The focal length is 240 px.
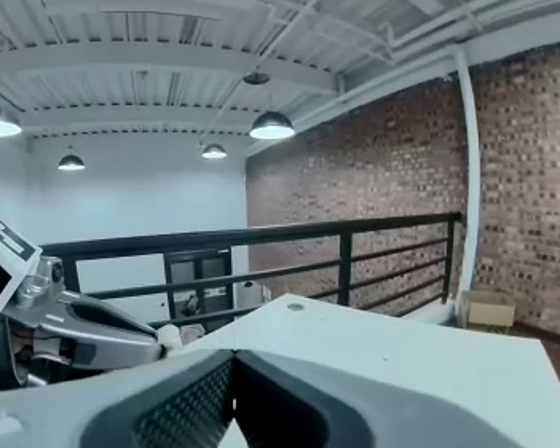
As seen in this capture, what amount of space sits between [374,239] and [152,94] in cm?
457.1

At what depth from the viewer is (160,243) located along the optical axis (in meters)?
0.871

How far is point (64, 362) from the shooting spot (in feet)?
0.436

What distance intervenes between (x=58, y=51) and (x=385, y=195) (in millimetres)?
4438

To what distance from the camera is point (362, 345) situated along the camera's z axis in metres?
0.533

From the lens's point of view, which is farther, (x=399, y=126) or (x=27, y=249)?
(x=399, y=126)

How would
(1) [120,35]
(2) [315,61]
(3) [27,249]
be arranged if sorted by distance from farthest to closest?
(2) [315,61] → (1) [120,35] → (3) [27,249]

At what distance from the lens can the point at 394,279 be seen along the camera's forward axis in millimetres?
3068

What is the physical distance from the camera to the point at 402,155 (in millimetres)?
2845

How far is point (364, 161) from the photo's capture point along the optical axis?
133.58 inches

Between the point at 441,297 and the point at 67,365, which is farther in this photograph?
the point at 441,297

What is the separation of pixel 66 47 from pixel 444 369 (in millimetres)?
3931

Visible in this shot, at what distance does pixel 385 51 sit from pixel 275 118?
5.022ft

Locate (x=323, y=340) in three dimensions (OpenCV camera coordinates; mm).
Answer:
(111, 280, 558)

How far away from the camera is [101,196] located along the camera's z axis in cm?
473.8

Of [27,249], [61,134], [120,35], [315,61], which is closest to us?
[27,249]

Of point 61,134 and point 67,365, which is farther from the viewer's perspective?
point 61,134

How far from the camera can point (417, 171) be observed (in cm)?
269.7

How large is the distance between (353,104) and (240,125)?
269.3 centimetres

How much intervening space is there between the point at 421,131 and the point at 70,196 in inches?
264.35

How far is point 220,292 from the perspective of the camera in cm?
615.0

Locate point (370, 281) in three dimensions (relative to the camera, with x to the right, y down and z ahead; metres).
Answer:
(0.619, 0.379, 1.601)

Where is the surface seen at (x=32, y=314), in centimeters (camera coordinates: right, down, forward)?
(-18.3, 6.9, 11.7)
